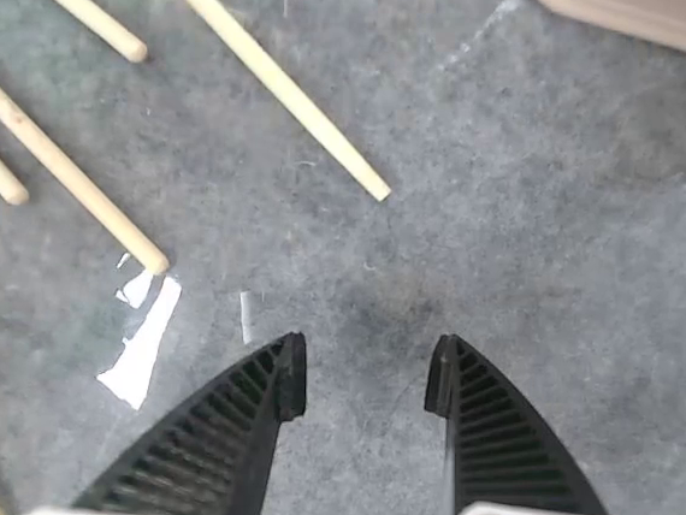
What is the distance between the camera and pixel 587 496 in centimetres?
8.2

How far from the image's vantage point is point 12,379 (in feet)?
0.511

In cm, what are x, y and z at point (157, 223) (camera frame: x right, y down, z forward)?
(-5.0, -0.9, 14.7)

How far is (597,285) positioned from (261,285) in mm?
88

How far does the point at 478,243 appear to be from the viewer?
0.143m

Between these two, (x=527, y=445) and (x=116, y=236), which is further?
(x=116, y=236)

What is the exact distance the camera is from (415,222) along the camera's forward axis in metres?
0.143

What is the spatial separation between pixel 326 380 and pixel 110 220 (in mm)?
73

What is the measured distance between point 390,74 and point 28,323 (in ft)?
0.395

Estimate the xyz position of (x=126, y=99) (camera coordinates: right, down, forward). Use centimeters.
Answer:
(-5.6, -4.1, 14.2)

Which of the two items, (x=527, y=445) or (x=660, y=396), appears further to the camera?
(x=660, y=396)

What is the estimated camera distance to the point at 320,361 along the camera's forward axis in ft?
0.494

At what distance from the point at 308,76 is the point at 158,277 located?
0.067 metres

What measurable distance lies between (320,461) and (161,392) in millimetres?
49

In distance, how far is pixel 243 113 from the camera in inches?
5.55

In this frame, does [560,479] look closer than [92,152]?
Yes

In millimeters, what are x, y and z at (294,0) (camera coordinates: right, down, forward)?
(-12, -64, 136)

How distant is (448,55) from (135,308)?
4.19 inches

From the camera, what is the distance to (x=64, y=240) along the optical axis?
0.149 metres

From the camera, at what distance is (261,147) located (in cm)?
14.2

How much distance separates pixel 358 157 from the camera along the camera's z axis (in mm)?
138
